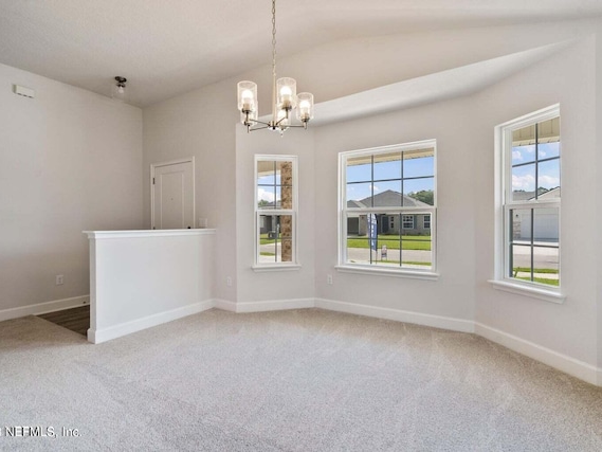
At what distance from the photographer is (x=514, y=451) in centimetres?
159

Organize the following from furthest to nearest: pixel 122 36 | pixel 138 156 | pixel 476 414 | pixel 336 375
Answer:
pixel 138 156, pixel 122 36, pixel 336 375, pixel 476 414

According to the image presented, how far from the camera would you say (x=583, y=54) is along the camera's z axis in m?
2.31

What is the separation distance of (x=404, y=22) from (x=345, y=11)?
1.73ft

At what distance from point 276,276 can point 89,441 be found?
103 inches

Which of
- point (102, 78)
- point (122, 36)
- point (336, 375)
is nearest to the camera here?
point (336, 375)

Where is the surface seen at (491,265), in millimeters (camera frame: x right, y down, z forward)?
(1852, 382, 3086)

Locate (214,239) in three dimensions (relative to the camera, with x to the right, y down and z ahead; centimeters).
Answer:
(-116, 18, 422)

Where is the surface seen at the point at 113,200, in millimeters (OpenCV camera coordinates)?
(-2786, -377, 4701)

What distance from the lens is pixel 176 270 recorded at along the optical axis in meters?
3.76

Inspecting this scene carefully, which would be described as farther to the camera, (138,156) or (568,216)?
(138,156)

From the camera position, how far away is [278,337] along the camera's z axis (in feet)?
10.3

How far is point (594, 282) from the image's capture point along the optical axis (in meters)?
2.27

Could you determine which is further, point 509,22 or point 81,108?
point 81,108

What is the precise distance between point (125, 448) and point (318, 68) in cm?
354

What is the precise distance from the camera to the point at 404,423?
181cm

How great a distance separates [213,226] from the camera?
4.23m

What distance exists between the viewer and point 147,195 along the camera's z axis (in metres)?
4.96

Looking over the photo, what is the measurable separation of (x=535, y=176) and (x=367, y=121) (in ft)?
6.03

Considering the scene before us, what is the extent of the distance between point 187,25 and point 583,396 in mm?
4289

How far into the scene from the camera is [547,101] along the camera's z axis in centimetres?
256

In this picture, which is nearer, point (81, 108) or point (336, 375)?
point (336, 375)

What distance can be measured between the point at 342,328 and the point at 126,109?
445 centimetres
